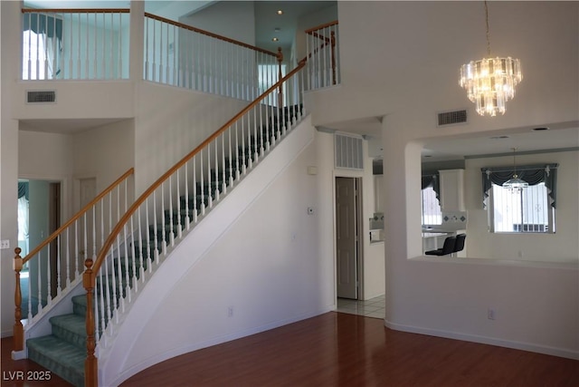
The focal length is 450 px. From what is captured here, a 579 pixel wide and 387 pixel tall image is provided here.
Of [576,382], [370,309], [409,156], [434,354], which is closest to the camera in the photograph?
[576,382]

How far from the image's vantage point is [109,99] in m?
5.82

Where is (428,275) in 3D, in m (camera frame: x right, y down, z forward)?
(1.71, 1.01, 5.52)

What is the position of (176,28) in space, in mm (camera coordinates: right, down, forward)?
(-1972, -2883, 7844)

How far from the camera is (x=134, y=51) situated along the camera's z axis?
5.77 m

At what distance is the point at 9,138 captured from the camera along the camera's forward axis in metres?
5.73

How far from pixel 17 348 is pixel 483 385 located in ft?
15.3

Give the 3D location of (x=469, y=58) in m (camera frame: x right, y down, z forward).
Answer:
(2.06, -1.55, 5.15)

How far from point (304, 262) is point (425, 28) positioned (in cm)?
346

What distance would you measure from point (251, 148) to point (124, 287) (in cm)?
273

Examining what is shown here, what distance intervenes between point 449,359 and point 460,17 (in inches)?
149

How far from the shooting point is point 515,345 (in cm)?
488

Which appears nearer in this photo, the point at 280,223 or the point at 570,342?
the point at 570,342

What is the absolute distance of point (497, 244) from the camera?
32.3ft

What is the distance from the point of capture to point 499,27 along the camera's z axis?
4.92m

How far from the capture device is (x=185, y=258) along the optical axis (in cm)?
483

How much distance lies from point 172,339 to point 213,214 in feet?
4.60

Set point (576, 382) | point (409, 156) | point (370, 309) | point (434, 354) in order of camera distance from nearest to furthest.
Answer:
point (576, 382)
point (434, 354)
point (409, 156)
point (370, 309)

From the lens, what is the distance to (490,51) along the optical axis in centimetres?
498

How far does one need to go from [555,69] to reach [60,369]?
18.6ft

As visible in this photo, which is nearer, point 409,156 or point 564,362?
point 564,362

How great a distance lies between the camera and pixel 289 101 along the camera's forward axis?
7035mm

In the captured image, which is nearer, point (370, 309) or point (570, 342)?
point (570, 342)
